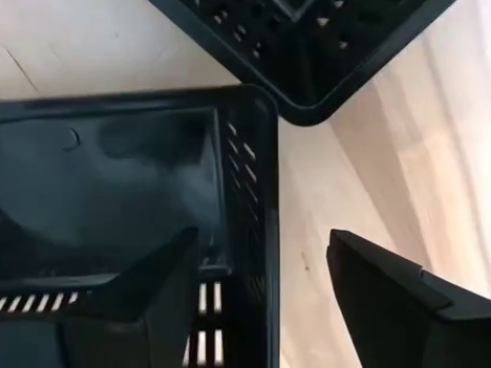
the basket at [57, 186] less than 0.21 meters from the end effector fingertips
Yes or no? Yes
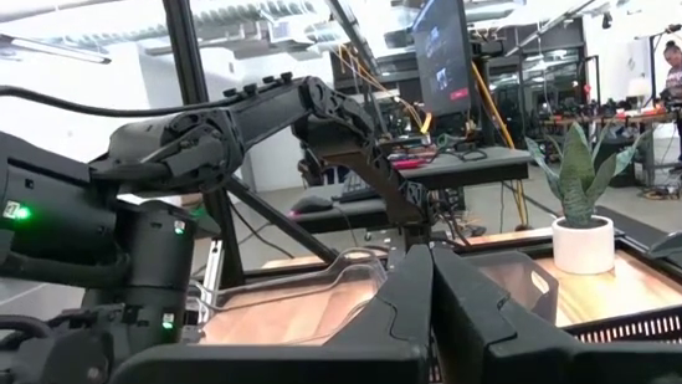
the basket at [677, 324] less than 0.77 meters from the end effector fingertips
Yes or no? Yes
